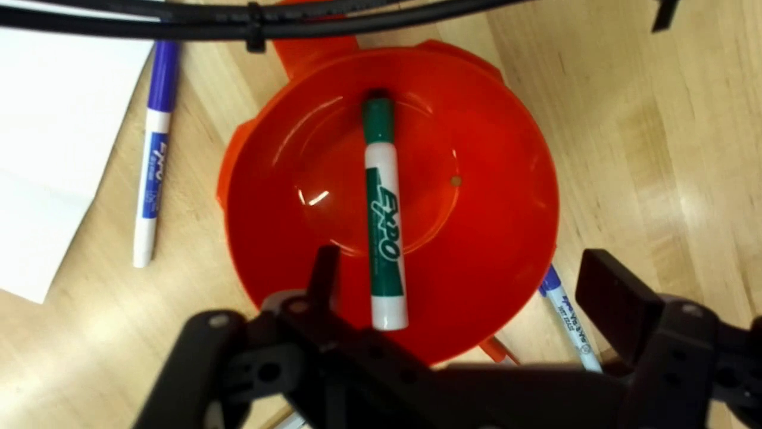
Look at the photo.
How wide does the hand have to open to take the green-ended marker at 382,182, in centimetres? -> ~1.6 centimetres
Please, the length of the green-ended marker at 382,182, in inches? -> ~4.7 inches
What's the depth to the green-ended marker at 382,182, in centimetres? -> ~22.0 centimetres
